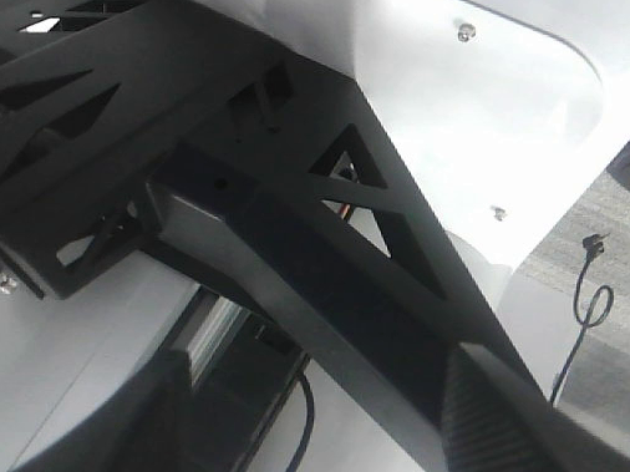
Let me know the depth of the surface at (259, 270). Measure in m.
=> 0.291 m.
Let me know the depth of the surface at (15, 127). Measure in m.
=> 0.272 m.
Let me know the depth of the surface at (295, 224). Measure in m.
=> 0.284 m.
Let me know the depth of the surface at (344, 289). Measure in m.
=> 0.261 m.
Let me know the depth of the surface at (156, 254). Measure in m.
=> 0.355 m.
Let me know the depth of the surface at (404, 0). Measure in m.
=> 0.340 m.
